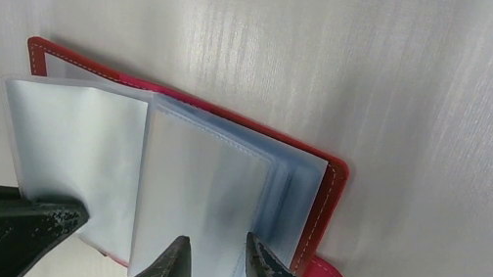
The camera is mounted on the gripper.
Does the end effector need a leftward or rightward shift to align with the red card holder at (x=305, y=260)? Right
